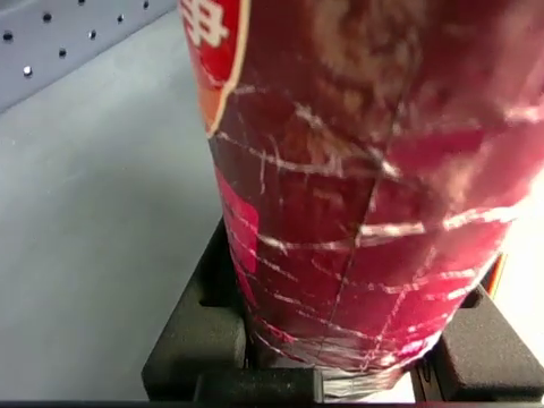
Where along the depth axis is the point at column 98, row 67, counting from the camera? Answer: 27.1 cm
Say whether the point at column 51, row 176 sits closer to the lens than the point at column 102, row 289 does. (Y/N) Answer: N
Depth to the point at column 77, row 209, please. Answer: 22.1 cm
